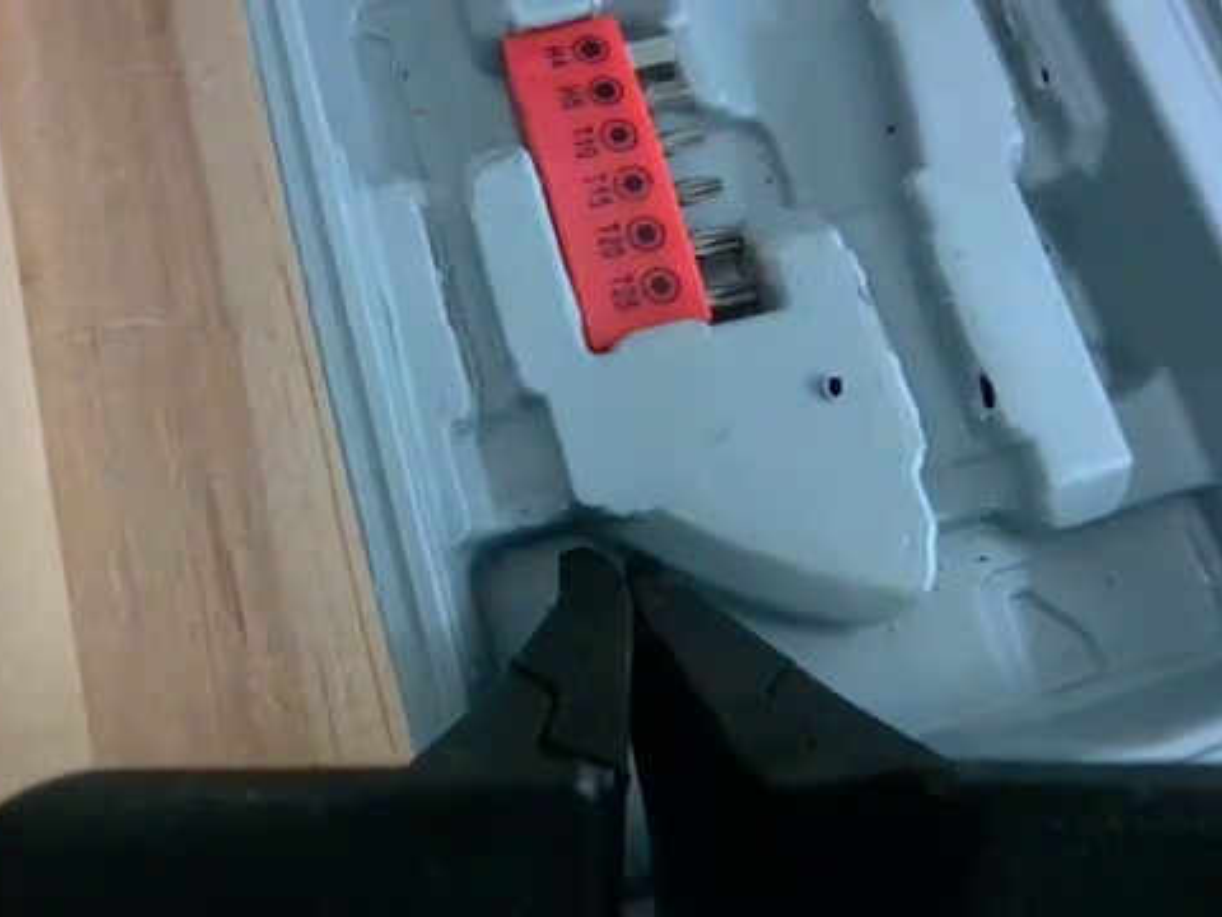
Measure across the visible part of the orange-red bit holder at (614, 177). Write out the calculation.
Real size ≈ 1.8 cm
Opposite edges: (546, 196), (665, 159)
Apparent size = √((665 - 546)² + (196 - 159)²) = 125 px
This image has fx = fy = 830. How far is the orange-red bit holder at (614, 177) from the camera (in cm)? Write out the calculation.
Distance = focal length · real size / apparent size = 830 · 1.8 / 125 = 12.0 cm
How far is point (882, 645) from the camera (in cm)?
11.3
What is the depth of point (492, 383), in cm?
11.4
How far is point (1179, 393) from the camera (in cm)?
12.0
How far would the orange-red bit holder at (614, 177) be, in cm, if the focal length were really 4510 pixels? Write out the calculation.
Distance = focal length · real size / apparent size = 4510 · 1.8 / 125 = 64.9 cm
